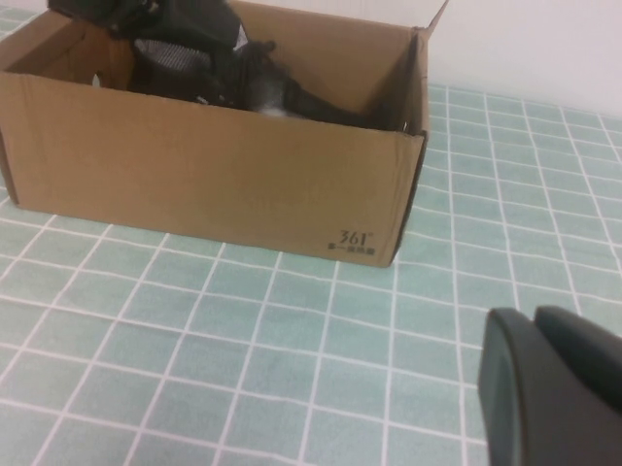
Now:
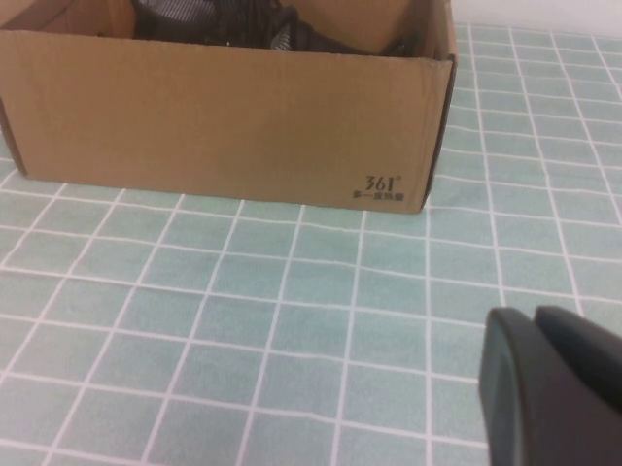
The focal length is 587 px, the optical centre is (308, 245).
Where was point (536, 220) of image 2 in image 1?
[495, 281]
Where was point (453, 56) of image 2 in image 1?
[425, 132]
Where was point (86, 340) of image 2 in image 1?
[66, 370]
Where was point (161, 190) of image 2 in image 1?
[147, 228]
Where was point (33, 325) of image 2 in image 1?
[16, 353]
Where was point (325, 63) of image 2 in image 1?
[310, 129]
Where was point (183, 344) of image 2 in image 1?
[158, 380]
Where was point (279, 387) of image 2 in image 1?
[246, 427]
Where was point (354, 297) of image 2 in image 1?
[322, 344]
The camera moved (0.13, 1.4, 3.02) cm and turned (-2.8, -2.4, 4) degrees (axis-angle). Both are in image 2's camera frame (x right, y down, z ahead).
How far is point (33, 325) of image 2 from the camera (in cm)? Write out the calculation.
Match in image 1: (16, 353)
Lens distortion: small
Corrected for the turn = (16, 353) rotated by (2.8, 2.4, -4) degrees = (55, 340)
Disparity in x = 55 - 33 = 22 px
Pixels from centre = 55 - 308 = -253 px
Depth = (focal length * move right - pixels from centre * move ahead) / disparity = (587 * 0.13 - (-253) * 3.02) / 22 = (76.31 - (-764.06)) / 22 = 840.37 / 22 = 38.2 cm
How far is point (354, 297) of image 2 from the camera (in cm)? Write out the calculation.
Match in image 1: (322, 344)
Lens distortion: small
Corrected for the turn = (322, 344) rotated by (2.8, 2.4, -4) degrees = (352, 313)
Disparity in y = 313 - 297 = 16 px
Pixels from centre = 313 - 245 = 68 px
Depth = (focal length * move down - pixels from centre * move ahead) / disparity = (587 * 1.4 - 68 * 3.02) / 16 = (821.8 - 205.36) / 16 = 616.44 / 16 = 38.5 cm
